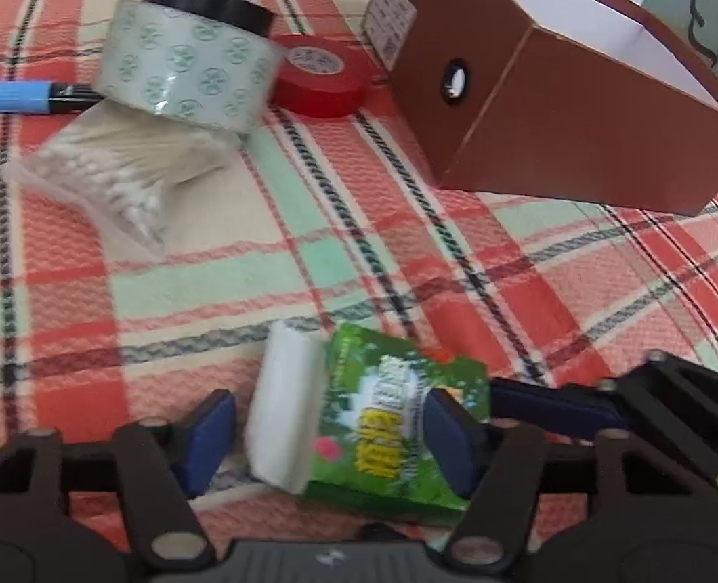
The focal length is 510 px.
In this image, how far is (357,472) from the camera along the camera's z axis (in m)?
0.130

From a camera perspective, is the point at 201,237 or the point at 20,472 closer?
the point at 20,472

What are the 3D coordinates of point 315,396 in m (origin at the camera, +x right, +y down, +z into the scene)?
(-0.013, 0.030, 0.144)

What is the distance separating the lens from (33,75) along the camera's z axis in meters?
0.219

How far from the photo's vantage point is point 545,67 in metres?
0.196

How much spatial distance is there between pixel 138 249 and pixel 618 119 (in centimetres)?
23.8

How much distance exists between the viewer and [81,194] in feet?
0.557

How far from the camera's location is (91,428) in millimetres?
131

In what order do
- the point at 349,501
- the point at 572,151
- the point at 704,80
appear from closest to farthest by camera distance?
the point at 349,501
the point at 572,151
the point at 704,80

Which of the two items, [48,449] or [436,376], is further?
[436,376]

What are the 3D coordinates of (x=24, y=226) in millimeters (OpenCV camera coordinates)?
(-131, -25, 166)

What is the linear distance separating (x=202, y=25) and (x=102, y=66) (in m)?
0.051

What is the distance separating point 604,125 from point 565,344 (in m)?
0.118

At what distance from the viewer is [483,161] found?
246 mm

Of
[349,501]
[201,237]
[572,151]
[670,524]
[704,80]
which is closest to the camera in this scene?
[670,524]

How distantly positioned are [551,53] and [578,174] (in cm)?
9.8

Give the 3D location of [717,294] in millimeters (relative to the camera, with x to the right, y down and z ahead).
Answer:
(246, 3, 283)

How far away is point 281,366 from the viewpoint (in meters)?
0.147

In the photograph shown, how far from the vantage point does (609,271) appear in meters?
0.258

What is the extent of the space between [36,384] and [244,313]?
0.252ft

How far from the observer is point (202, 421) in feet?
0.356

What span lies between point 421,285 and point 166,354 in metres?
0.106

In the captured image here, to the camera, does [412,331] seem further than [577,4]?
No
